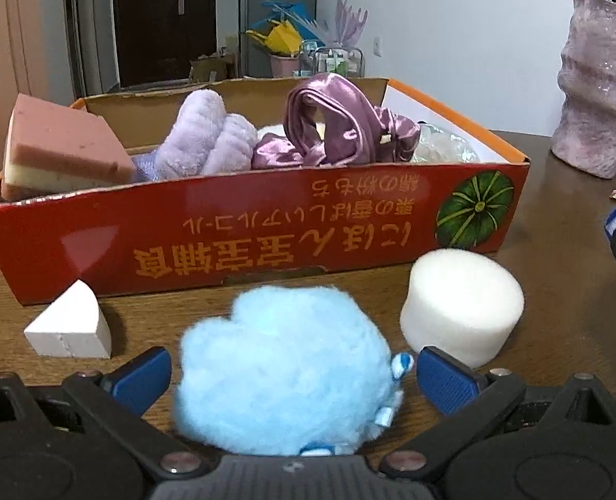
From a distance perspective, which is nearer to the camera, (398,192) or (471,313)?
(471,313)

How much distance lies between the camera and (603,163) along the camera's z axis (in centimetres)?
39.9

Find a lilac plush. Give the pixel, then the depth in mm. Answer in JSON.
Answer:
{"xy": [207, 139], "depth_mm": 209}

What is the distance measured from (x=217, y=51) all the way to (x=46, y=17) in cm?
236.9

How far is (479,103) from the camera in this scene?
0.98m

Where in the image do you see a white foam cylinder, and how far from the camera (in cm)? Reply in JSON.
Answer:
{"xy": [462, 304], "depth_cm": 16.5}

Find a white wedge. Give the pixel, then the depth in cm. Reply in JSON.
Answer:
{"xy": [70, 328], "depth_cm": 15.5}

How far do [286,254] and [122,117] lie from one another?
0.26 meters

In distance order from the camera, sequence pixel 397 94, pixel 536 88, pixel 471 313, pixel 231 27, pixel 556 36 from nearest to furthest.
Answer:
1. pixel 471 313
2. pixel 397 94
3. pixel 556 36
4. pixel 536 88
5. pixel 231 27

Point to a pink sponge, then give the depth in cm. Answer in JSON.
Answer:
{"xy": [65, 145], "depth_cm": 16.4}

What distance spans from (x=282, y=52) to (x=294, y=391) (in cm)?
248.6

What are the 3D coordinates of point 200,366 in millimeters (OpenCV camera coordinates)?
(-40, 43, 136)

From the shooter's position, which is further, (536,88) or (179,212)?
(536,88)

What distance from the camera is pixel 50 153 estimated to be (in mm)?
151

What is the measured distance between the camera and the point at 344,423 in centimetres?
11.8

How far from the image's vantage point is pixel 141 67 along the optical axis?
392.2cm

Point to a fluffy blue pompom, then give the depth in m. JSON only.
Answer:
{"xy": [284, 377], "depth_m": 0.126}

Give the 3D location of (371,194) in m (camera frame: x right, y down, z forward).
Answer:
(0.033, -0.029, 0.197)

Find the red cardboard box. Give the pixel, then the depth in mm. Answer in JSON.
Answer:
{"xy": [245, 225], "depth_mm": 191}

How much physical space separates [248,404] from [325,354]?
0.03m

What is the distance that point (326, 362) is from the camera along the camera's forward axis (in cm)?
13.0

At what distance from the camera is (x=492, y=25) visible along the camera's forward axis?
0.84m

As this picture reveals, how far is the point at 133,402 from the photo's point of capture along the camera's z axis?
10.2cm
